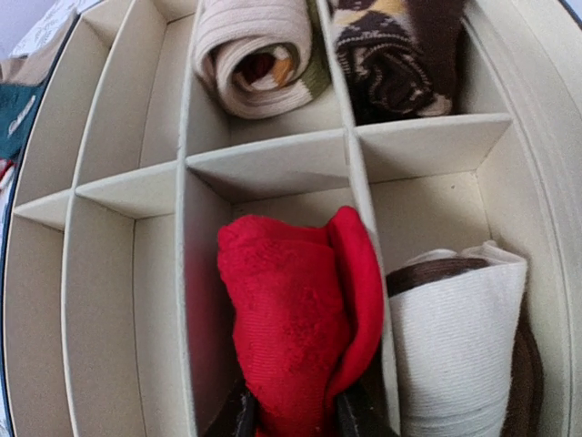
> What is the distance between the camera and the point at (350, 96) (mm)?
111 mm.
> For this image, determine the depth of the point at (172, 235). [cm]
14.4 cm.
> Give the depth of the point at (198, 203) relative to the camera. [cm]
10.9 cm.
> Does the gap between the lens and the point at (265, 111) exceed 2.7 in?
Yes.
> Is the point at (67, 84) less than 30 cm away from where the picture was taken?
Yes.
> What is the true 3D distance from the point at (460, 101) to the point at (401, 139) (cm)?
4.6 cm.
